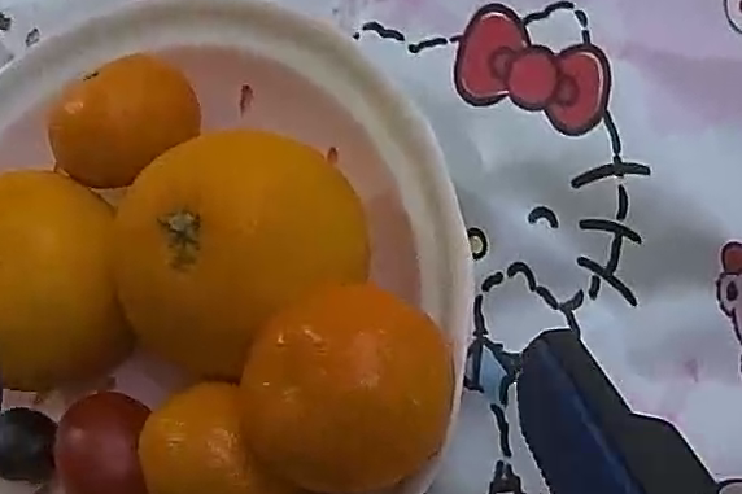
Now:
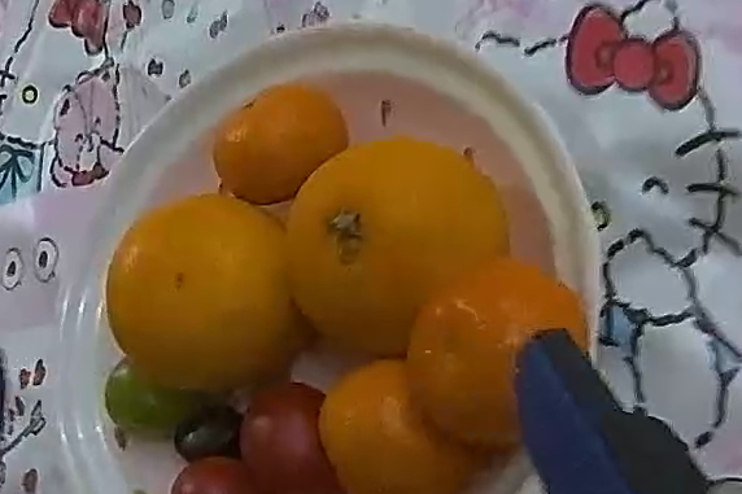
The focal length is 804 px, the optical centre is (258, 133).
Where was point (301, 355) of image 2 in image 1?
[125, 364]
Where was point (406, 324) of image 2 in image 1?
[242, 345]
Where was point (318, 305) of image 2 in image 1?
[144, 311]
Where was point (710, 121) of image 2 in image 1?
[614, 152]
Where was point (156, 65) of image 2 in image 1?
[4, 20]
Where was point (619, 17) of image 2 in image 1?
[521, 22]
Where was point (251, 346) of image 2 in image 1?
[66, 348]
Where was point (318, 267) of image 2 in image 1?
[147, 269]
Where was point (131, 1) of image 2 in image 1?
out of view
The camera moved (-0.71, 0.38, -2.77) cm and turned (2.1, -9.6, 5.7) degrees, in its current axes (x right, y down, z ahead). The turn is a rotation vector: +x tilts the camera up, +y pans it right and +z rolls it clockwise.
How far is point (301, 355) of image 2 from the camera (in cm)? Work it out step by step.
Same point in image 1: (125, 364)
Lens distortion: too large to triangulate
Depth by eye: about 24.2 cm
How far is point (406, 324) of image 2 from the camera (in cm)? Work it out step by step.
Same point in image 1: (242, 345)
Lens distortion: small
With the camera's turn undone = (242, 345) rotated by (-2.1, 9.6, -5.7) degrees = (401, 374)
Disparity in y = 374 - 324 = 50 px
Pixels from centre = 374 - 133 = 241 px
Depth = (focal length * move down - pixels from centre * move ahead) / disparity = (804 * 0.38 - 241 * (-2.77)) / 50 = (305.52 - (-667.57)) / 50 = 973.09 / 50 = 19.5 cm
